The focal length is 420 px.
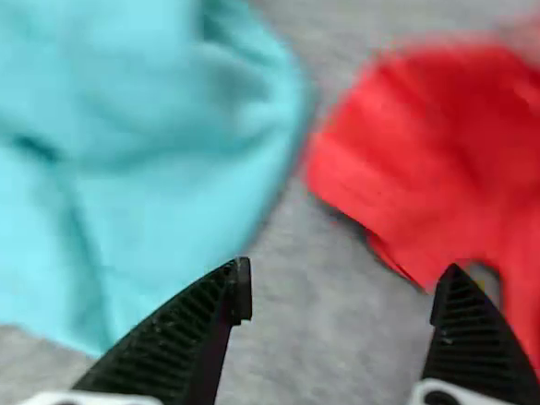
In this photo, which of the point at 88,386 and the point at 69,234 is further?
the point at 69,234

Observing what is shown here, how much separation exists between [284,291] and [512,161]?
14.6 cm

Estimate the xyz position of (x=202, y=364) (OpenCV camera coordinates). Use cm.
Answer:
(-1.5, 3.5, 9.1)

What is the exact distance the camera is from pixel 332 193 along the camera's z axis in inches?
9.02

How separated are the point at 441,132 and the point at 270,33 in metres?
0.110

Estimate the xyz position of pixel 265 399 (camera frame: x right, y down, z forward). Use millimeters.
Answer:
(-2, 105, 224)

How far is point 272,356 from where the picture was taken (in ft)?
0.741

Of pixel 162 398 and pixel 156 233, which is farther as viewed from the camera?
pixel 156 233

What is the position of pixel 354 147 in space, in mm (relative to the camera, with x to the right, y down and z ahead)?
(47, -31, 234)

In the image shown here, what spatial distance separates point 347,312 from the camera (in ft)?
0.752

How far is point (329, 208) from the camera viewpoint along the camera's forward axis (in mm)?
231

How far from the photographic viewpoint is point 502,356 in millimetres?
86

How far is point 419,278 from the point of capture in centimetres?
22.9

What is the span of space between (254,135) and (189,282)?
0.287 feet

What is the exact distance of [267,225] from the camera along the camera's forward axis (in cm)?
22.9

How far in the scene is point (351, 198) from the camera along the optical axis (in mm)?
228

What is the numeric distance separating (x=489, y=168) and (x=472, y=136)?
2.0 cm

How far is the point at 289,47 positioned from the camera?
9.26 inches

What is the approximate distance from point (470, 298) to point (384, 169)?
134 millimetres

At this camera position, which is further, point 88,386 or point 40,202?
point 40,202

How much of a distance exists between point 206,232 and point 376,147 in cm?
10.5
